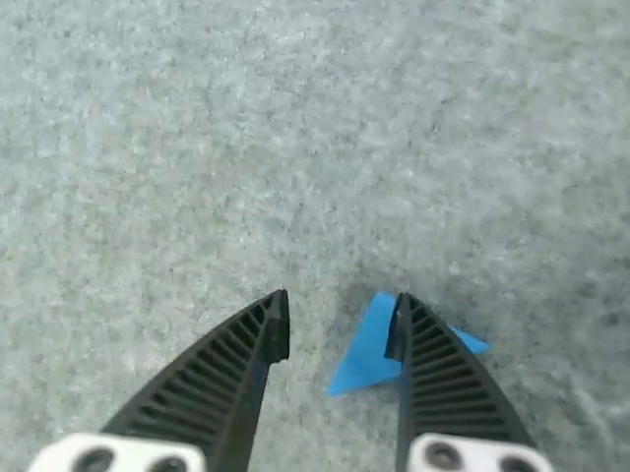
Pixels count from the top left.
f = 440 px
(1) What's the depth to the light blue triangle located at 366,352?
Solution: 0.129 m
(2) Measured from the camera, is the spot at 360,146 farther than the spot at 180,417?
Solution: yep
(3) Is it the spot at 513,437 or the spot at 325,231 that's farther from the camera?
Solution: the spot at 325,231
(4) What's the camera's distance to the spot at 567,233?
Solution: 0.131 m
